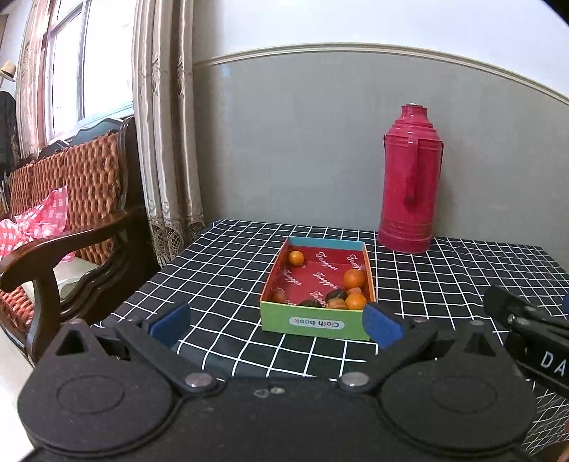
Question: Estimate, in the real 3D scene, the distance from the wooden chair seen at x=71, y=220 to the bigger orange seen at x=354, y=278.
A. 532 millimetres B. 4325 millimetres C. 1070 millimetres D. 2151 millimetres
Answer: C

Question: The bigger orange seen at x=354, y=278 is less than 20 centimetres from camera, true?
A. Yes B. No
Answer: B

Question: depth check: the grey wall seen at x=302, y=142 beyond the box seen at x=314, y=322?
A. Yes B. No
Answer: A

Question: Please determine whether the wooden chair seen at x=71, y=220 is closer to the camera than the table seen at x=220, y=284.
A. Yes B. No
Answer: B

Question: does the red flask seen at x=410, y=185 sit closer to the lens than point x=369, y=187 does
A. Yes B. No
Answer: A

